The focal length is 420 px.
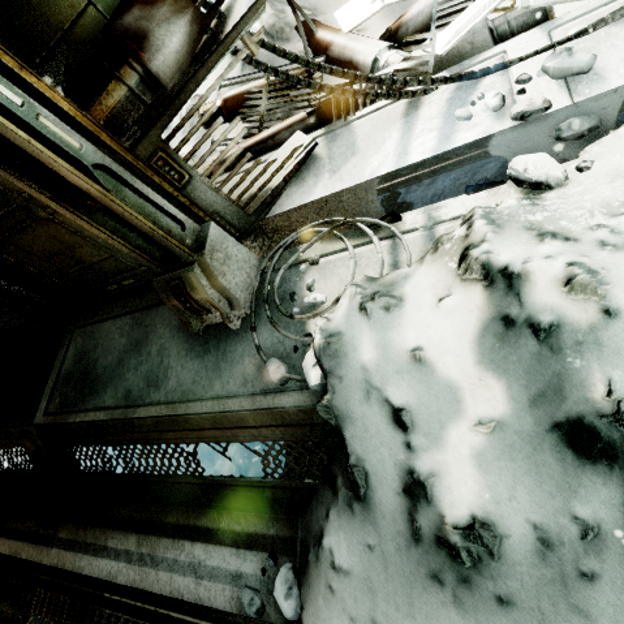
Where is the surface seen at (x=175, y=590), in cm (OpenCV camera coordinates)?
(-78, 157, 240)

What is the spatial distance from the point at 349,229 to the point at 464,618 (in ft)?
5.41

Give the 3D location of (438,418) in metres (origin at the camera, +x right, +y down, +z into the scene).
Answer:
(0.44, 0.37, 1.51)

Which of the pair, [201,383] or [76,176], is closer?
[76,176]

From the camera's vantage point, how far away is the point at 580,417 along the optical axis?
1249 mm

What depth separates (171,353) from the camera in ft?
8.39

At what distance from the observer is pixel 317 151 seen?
2.60 metres

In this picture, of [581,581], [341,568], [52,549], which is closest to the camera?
[581,581]

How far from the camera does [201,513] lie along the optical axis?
2513 millimetres

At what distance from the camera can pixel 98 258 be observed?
2.64 metres

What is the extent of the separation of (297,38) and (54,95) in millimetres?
2682

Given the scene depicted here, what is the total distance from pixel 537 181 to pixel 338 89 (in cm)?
119

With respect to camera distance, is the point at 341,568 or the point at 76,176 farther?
the point at 341,568

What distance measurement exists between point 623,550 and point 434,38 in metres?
2.42

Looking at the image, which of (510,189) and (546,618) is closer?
(546,618)

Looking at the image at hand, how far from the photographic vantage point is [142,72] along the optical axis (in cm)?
180

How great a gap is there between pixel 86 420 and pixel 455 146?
2.78 m

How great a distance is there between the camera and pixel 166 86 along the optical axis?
6.26 feet

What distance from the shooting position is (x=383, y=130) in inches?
92.8

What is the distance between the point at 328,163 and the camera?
98.2 inches

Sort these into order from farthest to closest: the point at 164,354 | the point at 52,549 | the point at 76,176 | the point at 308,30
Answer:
the point at 308,30
the point at 52,549
the point at 164,354
the point at 76,176

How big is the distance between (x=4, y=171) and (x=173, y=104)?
31.3 inches

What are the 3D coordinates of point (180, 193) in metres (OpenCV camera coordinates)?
(-0.72, -0.65, 2.21)
